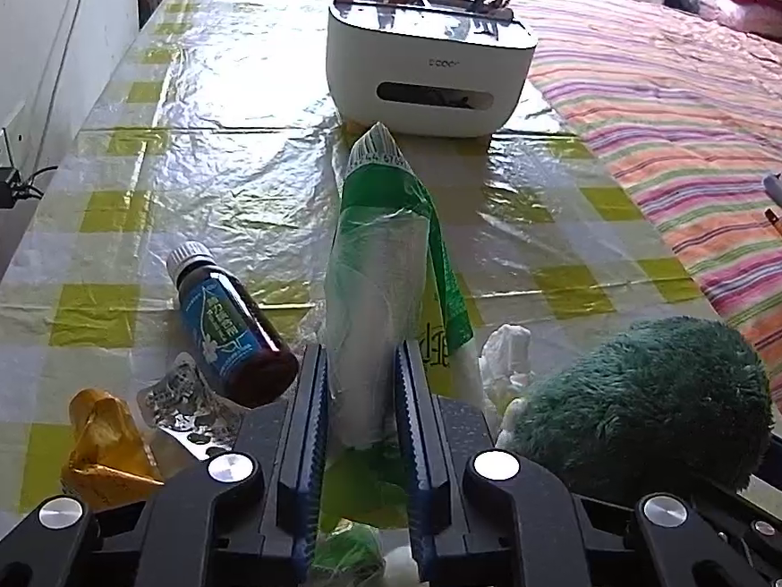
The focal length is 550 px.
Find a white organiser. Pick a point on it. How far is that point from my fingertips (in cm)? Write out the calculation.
Where the fingertips would meet: pixel (356, 373), depth ~ 13.1 cm
White organiser: pixel (431, 72), depth ~ 48.6 cm
Forward = object depth - fingertip depth = 48.6 - 13.1 = 35.5 cm
Right of the fingertips ~ 6.8 cm
Down from the fingertips ~ -17.8 cm
Distance = sqrt(forward**2 + right**2 + down**2) = sqrt(35.5**2 + 6.8**2 + (-17.8)**2) = 40.3 cm
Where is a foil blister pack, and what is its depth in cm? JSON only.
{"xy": [185, 412], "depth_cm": 27.3}
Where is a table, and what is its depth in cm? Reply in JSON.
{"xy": [257, 180], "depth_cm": 46.3}
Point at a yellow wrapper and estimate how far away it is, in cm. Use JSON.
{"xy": [105, 448], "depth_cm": 20.9}
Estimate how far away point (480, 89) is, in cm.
50.1
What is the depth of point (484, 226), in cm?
44.9
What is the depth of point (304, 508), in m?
0.073
